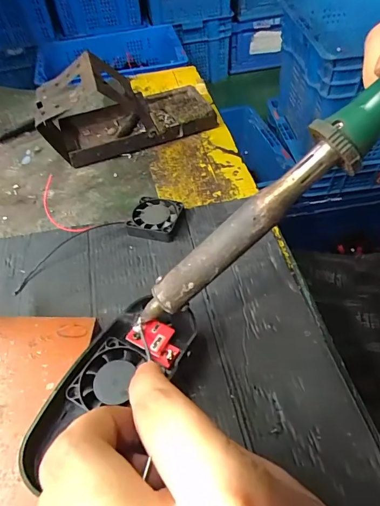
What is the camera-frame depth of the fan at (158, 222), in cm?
32.6
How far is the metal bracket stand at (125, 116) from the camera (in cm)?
39.6
